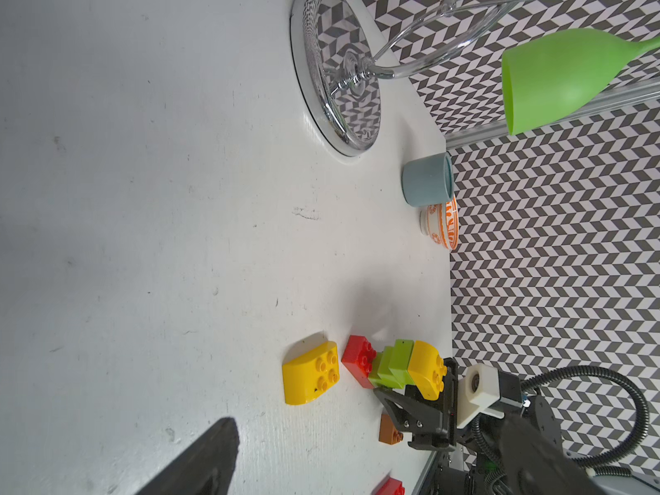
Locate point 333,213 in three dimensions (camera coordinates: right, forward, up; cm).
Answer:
(0.7, 31.7, 3.5)

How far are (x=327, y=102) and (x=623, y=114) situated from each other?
754mm

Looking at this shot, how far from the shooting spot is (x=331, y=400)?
11.35 inches

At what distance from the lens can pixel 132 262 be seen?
0.155 meters

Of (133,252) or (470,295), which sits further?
(470,295)

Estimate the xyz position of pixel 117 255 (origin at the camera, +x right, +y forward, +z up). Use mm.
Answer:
(-107, 150, -5)

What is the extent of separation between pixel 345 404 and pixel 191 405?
0.620 ft

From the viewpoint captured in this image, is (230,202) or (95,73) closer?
(95,73)

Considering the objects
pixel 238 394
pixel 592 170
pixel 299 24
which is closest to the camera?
pixel 238 394

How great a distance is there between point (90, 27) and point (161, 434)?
7.84 inches

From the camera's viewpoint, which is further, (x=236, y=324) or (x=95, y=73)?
(x=236, y=324)

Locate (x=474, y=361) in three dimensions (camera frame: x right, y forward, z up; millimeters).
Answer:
(410, 736, -301)

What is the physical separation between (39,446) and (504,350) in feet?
2.759

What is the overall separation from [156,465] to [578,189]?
2.894 ft

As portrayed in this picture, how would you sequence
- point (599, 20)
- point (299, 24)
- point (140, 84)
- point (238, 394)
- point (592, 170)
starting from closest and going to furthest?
point (140, 84), point (238, 394), point (299, 24), point (599, 20), point (592, 170)

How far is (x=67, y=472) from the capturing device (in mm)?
127

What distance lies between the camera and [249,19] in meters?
0.237

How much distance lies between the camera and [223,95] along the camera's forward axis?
21.2 centimetres

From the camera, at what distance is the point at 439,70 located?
0.554 metres

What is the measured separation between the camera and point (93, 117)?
14.8 cm

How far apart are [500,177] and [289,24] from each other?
69.1 cm

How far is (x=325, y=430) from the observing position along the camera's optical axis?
0.278 meters

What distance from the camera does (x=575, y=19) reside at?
0.436 metres
